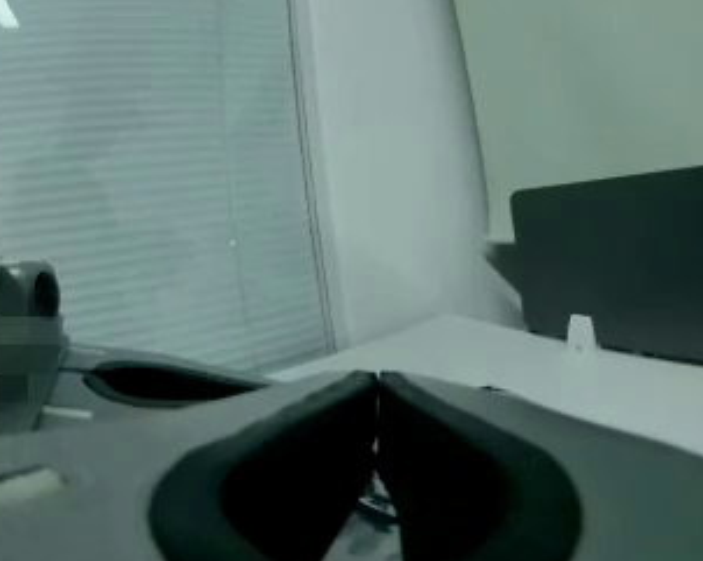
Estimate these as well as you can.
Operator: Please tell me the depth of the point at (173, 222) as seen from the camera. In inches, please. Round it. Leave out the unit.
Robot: 22
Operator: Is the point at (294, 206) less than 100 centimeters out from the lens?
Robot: Yep.
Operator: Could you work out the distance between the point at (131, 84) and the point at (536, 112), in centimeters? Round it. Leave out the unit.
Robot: 77
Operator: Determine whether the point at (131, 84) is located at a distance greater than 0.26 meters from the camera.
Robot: Yep.
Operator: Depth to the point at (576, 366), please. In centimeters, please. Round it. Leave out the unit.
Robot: 44
